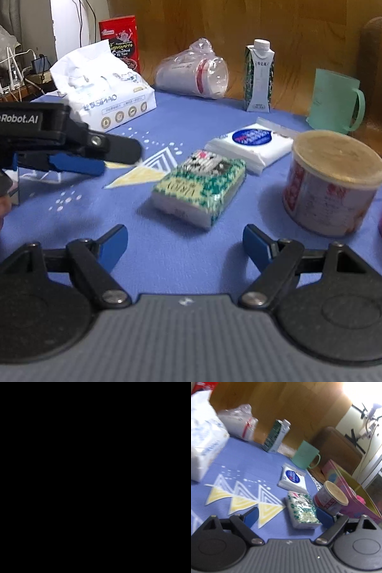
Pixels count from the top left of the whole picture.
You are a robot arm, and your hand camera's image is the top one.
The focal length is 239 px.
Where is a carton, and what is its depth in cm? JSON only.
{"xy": [258, 76], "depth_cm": 36.6}
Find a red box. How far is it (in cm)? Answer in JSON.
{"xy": [121, 41], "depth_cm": 48.1}
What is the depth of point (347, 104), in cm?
28.7
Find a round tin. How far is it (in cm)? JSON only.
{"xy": [334, 181], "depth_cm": 13.4}
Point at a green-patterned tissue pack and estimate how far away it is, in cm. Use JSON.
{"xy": [198, 186], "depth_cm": 18.0}
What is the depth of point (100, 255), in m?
0.095
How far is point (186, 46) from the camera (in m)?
0.535
